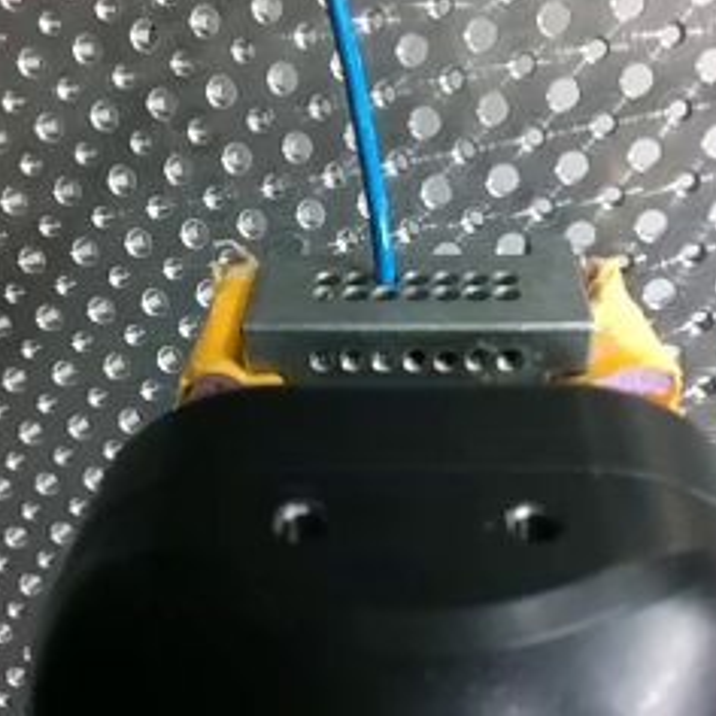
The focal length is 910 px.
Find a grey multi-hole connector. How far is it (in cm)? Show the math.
Pixel: (480, 317)
Endpoints: (243, 327), (588, 309)
Apparent span = sqrt((588 - 243)^2 + (327 - 309)^2) = 345 px
True span ≈ 4.3 cm
Distance from the camera = focal length * true span / apparent span = 910 * 4.3 / 345 = 11.3 cm
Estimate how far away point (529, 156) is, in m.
0.264
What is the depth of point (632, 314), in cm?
12.2
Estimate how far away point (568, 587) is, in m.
0.068
